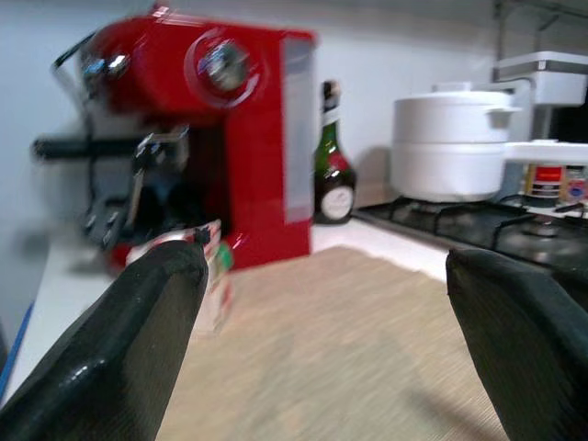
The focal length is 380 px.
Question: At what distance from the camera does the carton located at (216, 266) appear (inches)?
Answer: approx. 12.4in

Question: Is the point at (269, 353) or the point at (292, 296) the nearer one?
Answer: the point at (269, 353)

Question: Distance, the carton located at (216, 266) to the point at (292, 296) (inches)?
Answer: approx. 4.0in

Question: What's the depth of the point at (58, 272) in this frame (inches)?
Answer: approx. 17.9in

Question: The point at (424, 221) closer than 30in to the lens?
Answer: yes

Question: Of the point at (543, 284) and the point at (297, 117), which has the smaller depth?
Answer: the point at (543, 284)

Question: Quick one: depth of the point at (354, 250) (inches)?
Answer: approx. 20.4in

